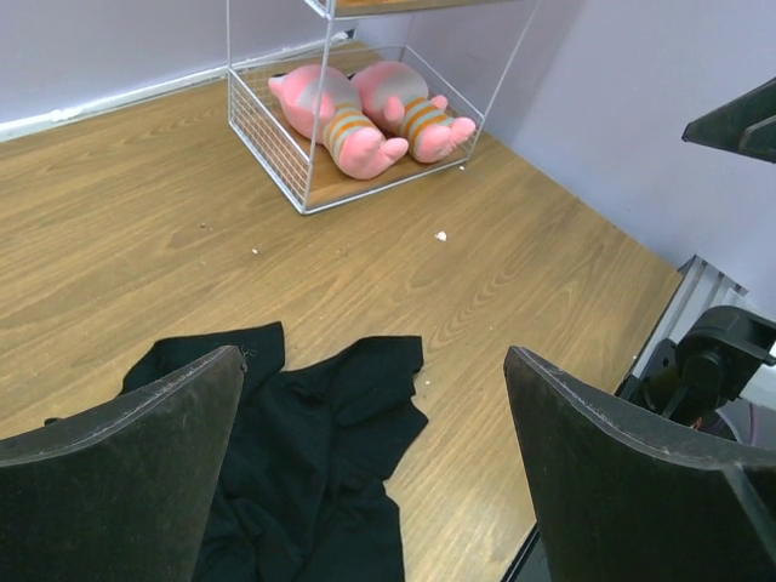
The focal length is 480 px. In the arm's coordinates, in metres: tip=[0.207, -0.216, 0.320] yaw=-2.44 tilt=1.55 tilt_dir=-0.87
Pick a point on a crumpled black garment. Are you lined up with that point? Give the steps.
Crumpled black garment: pixel (302, 461)
Where the gripper would land if it went straight down: (298, 539)
Error right in the image ≈ -0.004 m
Error up in the image ≈ 0.056 m
Image right, in the arm's axes = (cos(yaw), sin(yaw)) = (cos(-2.44), sin(-2.44)) = (-0.764, -0.645)
Image up, in the arm's axes = (-sin(yaw), cos(yaw)) = (0.645, -0.764)
Move = error right * image right + error up * image up = -0.004 * (-0.764, -0.645) + 0.056 * (0.645, -0.764) = (0.039, -0.040) m
Target = tip + move = (0.207, -0.216) + (0.039, -0.040) = (0.246, -0.256) m
Length of the move = sqrt(0.039^2 + (-0.040)^2) = 0.056 m
Lined up (within 0.02 m)? 0.056 >= 0.02, so no
